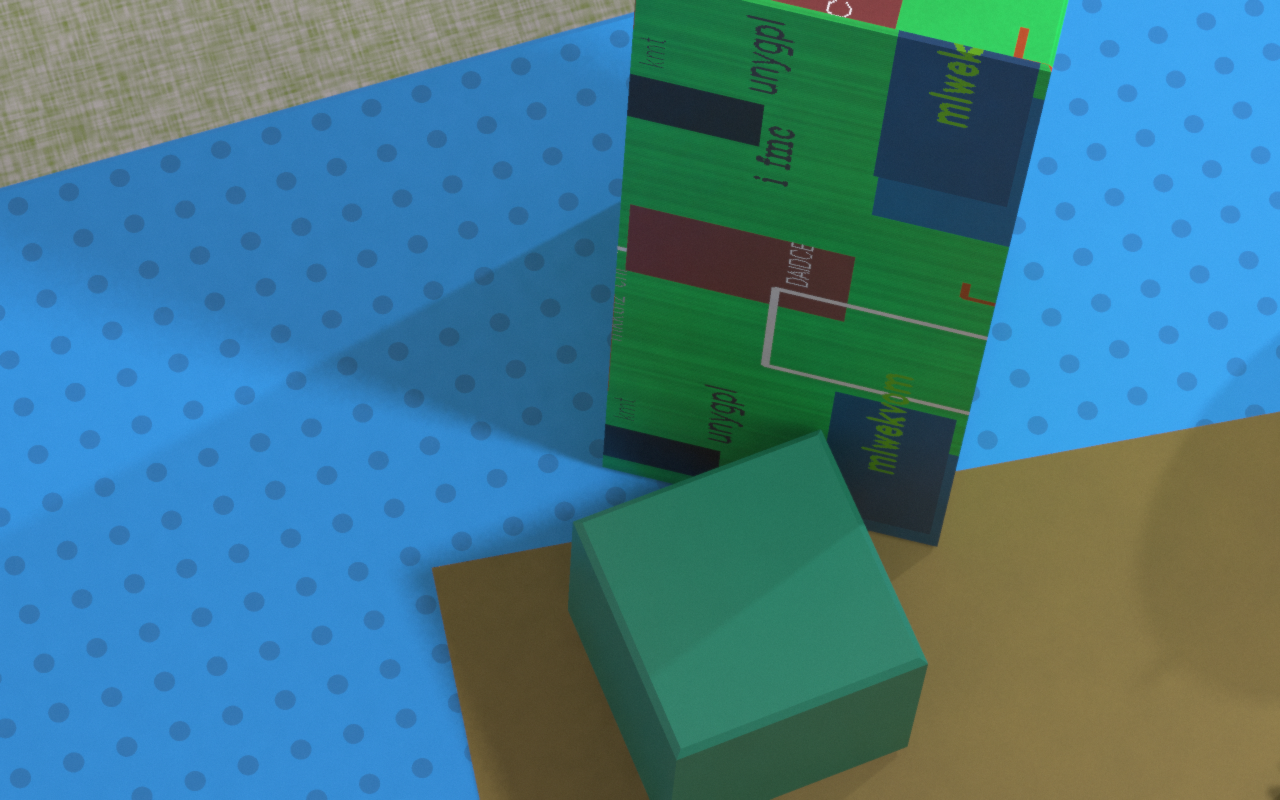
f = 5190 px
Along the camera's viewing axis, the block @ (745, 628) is 993 mm out.
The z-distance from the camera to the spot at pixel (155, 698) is 1039 mm.
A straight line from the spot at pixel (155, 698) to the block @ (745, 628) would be 127 mm long.
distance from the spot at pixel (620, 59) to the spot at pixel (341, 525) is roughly 120 mm
